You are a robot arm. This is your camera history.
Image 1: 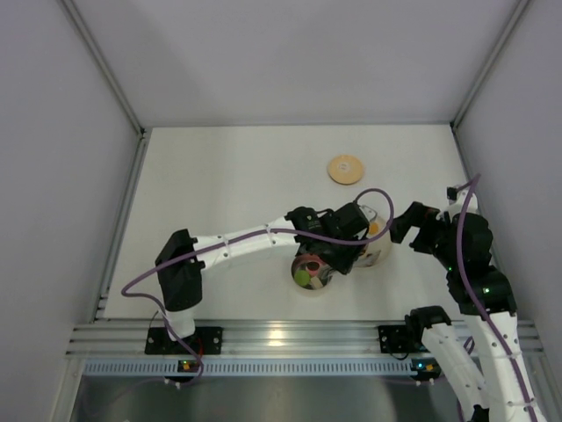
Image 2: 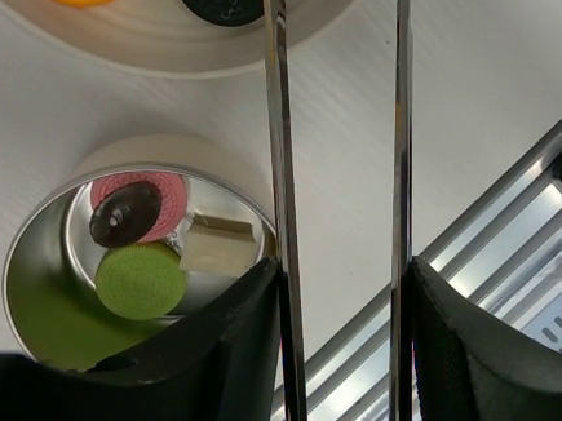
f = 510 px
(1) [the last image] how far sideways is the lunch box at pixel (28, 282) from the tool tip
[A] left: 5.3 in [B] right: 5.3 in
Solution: [A]
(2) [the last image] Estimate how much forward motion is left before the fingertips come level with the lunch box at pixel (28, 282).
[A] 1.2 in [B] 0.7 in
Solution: [A]
